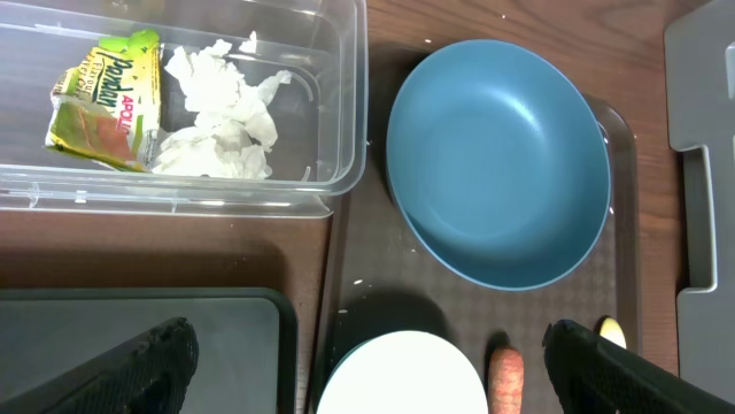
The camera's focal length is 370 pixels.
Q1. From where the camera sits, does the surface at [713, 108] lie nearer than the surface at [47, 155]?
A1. no

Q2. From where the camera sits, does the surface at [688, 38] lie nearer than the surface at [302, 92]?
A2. no

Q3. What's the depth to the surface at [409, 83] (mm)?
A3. 287

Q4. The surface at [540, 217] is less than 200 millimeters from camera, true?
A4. no

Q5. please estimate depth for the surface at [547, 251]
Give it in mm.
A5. 316

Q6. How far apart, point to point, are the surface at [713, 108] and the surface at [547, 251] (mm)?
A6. 251

